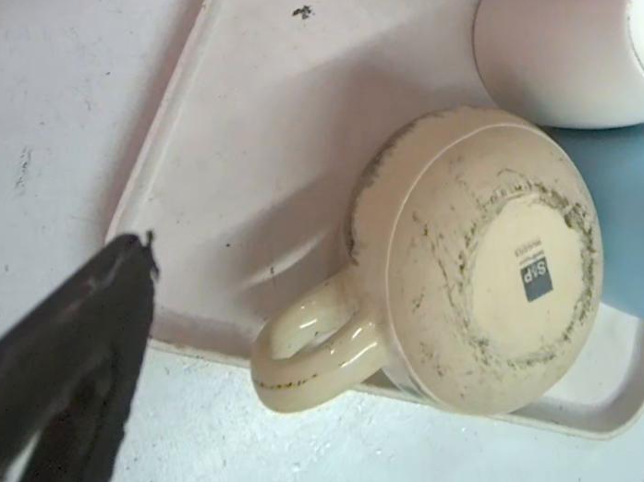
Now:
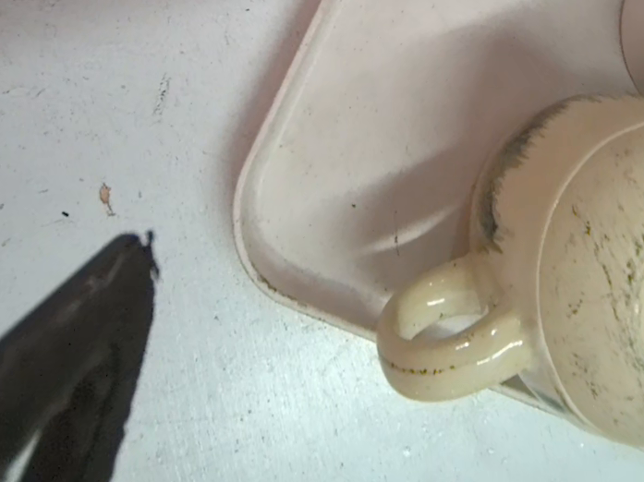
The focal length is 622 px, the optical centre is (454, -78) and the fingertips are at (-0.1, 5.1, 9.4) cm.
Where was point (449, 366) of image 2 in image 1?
[312, 375]
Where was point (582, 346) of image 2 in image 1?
[426, 335]
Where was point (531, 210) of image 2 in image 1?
[381, 222]
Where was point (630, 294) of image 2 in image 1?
[462, 281]
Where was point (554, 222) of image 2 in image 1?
[398, 229]
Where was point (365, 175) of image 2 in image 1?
[237, 215]
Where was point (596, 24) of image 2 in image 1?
[451, 44]
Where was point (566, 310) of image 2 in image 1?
[411, 306]
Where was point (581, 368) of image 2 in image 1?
[427, 354]
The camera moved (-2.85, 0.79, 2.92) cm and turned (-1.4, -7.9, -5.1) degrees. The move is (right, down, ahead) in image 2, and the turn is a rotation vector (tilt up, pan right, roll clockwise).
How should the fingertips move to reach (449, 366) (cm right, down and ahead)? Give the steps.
Match in image 1: (312, 375)
Lens distortion: small
With the camera's turn undone = (312, 375) rotated by (1.4, 7.9, 5.1) degrees = (364, 331)
Shift in x = 364 - 449 = -85 px
Pixels from centre = 364 - 454 = -90 px
Depth = (focal length * move right - pixels from centre * move ahead) / shift = (622 * (-2.85) - (-90) * 2.92) / (-85) = (-1772.7 - (-262.8)) / (-85) = -1509.9 / (-85) = 17.8 cm
Right of the camera: about -0.1 cm
Down from the camera: about 11.9 cm
From the fingertips = (right, down, depth) - fingertips = (-0.1, 11.9, 17.8) - (-0.1, 5.1, 9.4) = (0.0, 6.8, 8.4) cm
Is that point where the fingertips would close? no
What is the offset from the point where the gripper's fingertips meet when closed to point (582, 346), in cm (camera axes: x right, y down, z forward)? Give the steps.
Match in image 1: (426, 335)
Lens distortion: small
With the camera's turn undone = (426, 335) rotated by (1.4, 7.9, 5.1) degrees = (476, 313)
Shift in x = 476 - 582 = -106 px
Pixels from centre = 476 - 454 = 22 px
Depth = (focal length * move right - pixels from centre * move ahead) / shift = (622 * (-2.85) - 22 * 2.92) / (-106) = (-1772.7 - 64.24) / (-106) = -1836.94 / (-106) = 17.3 cm
Right of the camera: about 3.6 cm
Down from the camera: about 11.1 cm
From the fingertips = (right, down, depth) - fingertips = (3.6, 11.1, 17.3) - (-0.1, 5.1, 9.4) = (3.7, 6.0, 7.9) cm
Is that point where the fingertips would close? no
